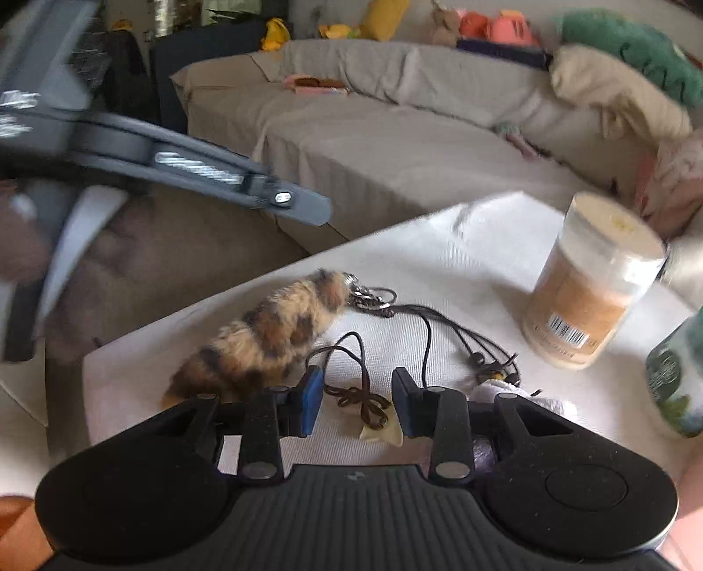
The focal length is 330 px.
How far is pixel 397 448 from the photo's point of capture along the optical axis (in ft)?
0.525

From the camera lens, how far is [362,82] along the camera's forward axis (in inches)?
49.98

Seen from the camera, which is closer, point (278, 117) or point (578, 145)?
point (578, 145)

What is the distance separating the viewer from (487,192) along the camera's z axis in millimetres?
546

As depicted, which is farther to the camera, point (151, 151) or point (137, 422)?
point (137, 422)

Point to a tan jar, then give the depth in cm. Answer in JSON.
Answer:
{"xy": [589, 281], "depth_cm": 15.7}

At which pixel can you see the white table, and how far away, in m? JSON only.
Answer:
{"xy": [439, 259], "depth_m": 0.278}

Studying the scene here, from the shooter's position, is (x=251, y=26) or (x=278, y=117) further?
(x=251, y=26)

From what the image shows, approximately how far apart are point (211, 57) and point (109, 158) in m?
2.175

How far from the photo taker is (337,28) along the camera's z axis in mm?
1358

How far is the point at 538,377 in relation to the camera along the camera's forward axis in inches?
7.58

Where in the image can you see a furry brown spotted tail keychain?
[268, 333]

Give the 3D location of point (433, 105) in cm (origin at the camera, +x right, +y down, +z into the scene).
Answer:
(29.5, -72.9, 105.9)

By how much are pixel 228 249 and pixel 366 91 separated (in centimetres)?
92.8

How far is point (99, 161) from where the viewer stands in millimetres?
77

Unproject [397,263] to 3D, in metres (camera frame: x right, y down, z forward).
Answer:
(0.035, -0.029, 0.272)

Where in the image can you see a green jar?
[677, 377]

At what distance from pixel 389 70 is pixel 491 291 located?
1308 millimetres

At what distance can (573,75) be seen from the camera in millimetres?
590

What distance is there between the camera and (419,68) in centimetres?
103.6

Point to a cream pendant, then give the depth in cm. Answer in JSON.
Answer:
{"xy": [382, 432], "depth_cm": 16.4}

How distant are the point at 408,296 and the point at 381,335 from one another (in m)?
0.044
